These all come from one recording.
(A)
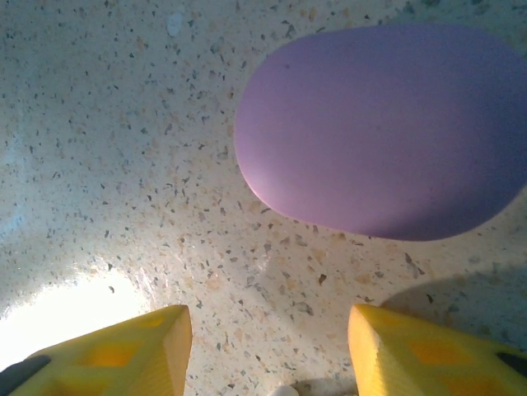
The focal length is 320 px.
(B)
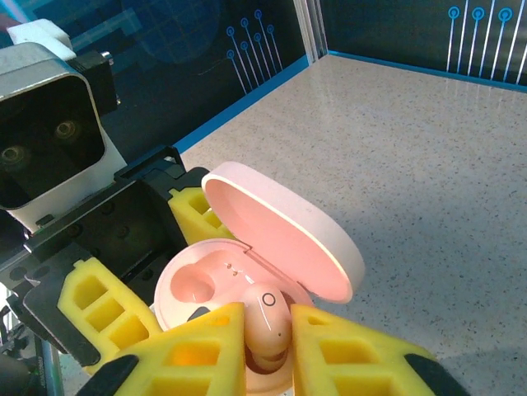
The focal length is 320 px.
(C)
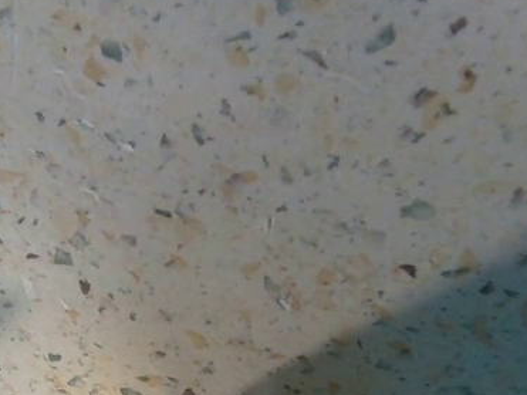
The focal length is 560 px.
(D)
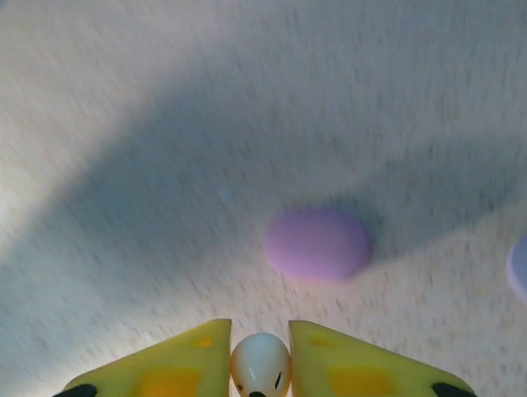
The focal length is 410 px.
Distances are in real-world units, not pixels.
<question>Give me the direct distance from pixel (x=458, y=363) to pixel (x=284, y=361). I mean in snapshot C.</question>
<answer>Roughly 2.4 centimeters in a straight line.</answer>
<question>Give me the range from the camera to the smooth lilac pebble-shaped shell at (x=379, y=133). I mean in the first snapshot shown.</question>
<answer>Roughly 6.0 centimeters from the viewpoint.</answer>
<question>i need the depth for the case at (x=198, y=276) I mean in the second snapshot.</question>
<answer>Looks like 11.7 centimeters.</answer>
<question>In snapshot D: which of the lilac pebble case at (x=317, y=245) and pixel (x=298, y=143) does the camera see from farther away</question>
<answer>Pixel (x=298, y=143) is further.</answer>
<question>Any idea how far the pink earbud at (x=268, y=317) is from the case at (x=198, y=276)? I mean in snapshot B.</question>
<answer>It's about 3.7 centimeters.</answer>
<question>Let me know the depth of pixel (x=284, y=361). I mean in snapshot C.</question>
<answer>Maybe 8.1 centimeters.</answer>
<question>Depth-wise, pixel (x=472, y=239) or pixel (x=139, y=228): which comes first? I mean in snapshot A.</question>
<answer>It looks like pixel (x=472, y=239) is nearer.</answer>
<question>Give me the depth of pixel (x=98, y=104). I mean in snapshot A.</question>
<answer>It's 14.0 centimeters away.</answer>
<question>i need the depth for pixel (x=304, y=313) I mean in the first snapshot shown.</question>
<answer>Maybe 10.1 centimeters.</answer>
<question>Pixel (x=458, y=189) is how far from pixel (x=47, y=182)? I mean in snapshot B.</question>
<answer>Roughly 40.7 centimeters.</answer>
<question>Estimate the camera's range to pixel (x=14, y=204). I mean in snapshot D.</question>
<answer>37.2 centimeters or so.</answer>
